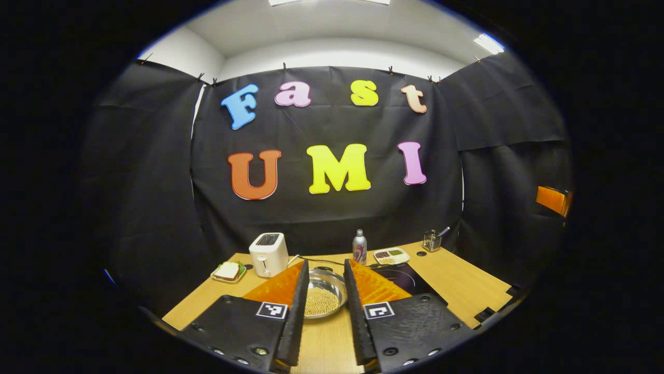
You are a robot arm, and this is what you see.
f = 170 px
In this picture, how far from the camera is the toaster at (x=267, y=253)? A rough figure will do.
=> 54 cm
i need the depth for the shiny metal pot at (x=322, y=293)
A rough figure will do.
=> 46 cm
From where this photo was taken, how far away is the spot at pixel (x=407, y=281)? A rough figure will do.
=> 42 cm
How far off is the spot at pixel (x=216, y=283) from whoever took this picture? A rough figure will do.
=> 44 cm
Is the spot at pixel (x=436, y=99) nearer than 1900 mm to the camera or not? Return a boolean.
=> true
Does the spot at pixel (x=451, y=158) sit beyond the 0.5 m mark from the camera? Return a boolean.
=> true
